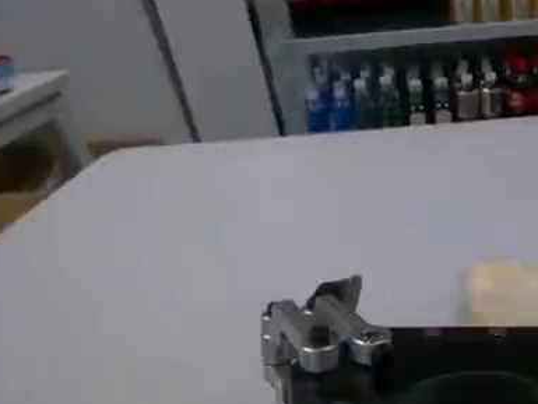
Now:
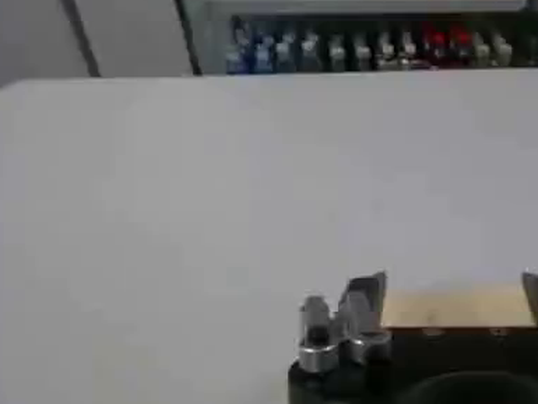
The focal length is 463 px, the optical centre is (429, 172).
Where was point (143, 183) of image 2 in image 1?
[222, 283]
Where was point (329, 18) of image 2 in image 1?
[405, 49]
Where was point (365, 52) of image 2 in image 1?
[443, 83]
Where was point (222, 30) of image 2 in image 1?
[301, 69]
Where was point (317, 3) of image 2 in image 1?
[394, 37]
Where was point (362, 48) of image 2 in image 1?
[440, 78]
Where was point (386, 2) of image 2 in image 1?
[465, 29]
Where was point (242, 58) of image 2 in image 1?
[320, 95]
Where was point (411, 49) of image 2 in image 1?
[491, 77]
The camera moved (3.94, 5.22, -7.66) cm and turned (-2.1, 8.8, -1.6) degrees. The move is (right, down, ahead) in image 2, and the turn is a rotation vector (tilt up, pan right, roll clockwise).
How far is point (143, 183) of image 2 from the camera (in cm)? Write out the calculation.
Same point in image 1: (222, 283)
Lens distortion: small
Without the rotation = (222, 283) rotated by (2.1, -8.8, 1.6) degrees = (129, 267)
Shift in y = 267 - 183 = 84 px
Pixels from centre = 267 - 172 = 95 px
Depth = (focal length * move down - pixels from centre * move ahead) / shift = (463 * 5.22 - 95 * (-7.66)) / 84 = (2416.86 - (-727.7)) / 84 = 3144.56 / 84 = 37.4 cm
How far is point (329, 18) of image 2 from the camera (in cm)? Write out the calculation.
Same point in image 1: (405, 49)
Lens distortion: small
Without the rotation = (405, 49) rotated by (2.1, -8.8, 1.6) degrees = (336, 26)
Shift in y = 26 - 18 = 8 px, too small to triangulate
Depth ~ 149.3 cm
